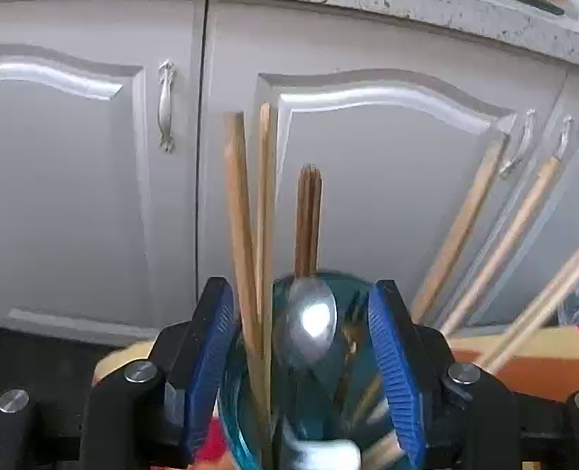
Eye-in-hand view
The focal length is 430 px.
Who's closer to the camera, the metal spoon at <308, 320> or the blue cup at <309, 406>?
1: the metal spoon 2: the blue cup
1
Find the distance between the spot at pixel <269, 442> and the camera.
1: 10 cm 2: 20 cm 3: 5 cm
2
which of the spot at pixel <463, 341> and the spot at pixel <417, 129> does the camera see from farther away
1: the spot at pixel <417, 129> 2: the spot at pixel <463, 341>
1
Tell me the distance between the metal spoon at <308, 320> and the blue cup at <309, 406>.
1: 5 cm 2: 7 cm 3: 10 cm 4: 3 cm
2
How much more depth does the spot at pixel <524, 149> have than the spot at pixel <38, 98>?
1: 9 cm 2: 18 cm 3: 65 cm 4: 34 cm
1
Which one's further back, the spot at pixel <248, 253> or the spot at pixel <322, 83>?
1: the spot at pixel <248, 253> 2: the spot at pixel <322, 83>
2
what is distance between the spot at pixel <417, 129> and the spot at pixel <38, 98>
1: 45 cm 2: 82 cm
1
